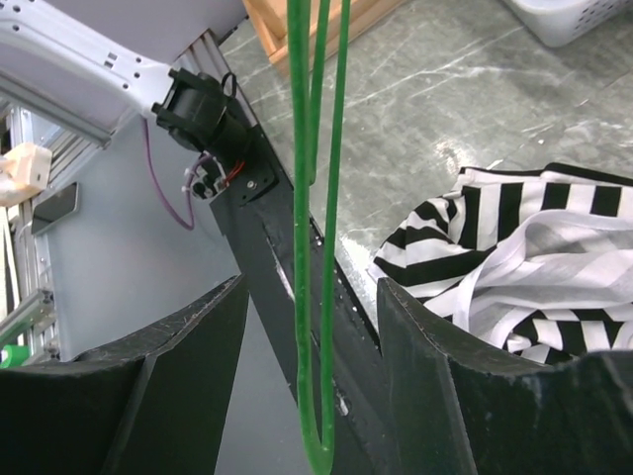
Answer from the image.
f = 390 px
From the viewpoint of this photo, the point at (x=114, y=262) is 65.9cm away.
The range from the camera to the point at (x=372, y=361) is 41.5cm.
From where the picture was taken, the point at (x=518, y=100) is about 42.5cm away.
